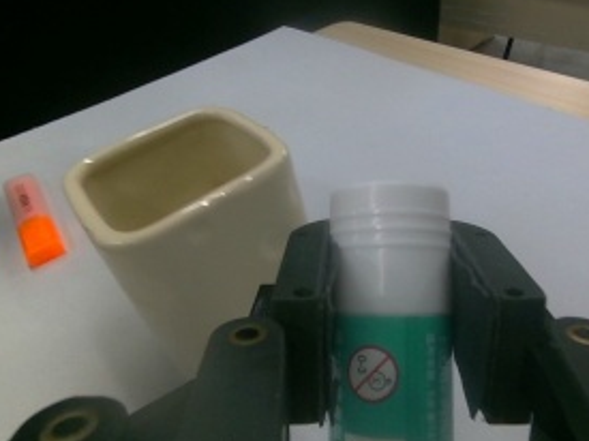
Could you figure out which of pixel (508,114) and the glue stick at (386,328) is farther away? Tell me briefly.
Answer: Pixel (508,114) lies farther out.
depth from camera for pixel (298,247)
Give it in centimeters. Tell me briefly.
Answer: Its depth is about 9.1 cm.
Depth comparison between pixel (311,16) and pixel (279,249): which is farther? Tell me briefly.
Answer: I'd go with pixel (311,16).
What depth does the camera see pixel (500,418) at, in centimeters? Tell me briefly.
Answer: It's 7.1 cm away.
